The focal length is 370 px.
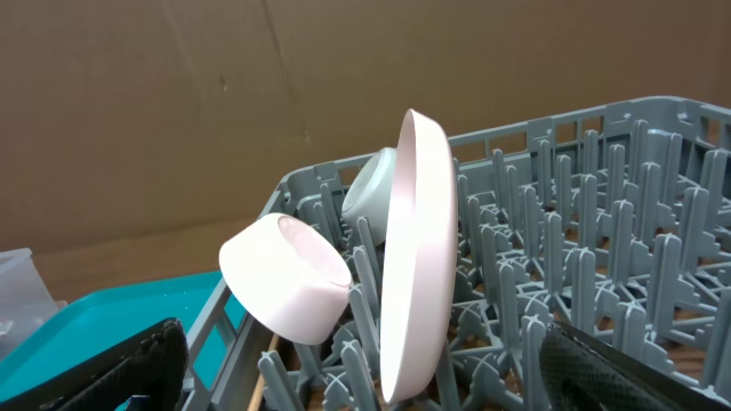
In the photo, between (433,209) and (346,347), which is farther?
(346,347)

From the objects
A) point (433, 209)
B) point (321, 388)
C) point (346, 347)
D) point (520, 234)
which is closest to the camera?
point (433, 209)

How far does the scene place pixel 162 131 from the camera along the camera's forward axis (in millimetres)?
625

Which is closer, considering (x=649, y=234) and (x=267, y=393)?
(x=267, y=393)

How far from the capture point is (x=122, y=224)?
2.385 ft

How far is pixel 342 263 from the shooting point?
0.332 meters

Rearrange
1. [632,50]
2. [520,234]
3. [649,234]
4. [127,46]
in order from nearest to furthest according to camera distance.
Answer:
1. [649,234]
2. [520,234]
3. [632,50]
4. [127,46]

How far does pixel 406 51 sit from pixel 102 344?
541 mm

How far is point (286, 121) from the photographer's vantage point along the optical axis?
59.6cm

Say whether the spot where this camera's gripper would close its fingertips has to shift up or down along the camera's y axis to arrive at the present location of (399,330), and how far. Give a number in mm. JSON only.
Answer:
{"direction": "down", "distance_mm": 60}

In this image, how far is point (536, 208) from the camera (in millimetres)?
346

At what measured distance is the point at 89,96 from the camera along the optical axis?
1.993ft

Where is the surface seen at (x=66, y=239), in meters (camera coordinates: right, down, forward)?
(-0.614, 0.073, 0.762)

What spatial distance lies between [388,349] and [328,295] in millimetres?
60

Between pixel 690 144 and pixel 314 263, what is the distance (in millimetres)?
423

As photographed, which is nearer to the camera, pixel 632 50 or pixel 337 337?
pixel 337 337

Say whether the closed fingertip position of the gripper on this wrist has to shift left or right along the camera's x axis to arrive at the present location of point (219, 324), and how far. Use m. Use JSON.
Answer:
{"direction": "left", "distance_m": 0.109}

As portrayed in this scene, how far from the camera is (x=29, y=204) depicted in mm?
730

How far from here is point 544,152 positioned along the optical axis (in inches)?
17.35

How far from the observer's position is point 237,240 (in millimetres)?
288

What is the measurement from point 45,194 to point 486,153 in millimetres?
813

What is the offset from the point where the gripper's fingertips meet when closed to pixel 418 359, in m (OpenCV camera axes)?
(0.030, 0.047, 0.100)

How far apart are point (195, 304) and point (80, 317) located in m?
0.176

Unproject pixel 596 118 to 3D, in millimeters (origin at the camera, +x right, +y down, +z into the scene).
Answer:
(285, -105, 447)

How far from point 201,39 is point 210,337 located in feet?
1.395

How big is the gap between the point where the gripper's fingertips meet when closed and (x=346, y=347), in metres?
0.149

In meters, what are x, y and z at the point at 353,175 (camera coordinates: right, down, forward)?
(-0.012, -0.039, 0.508)
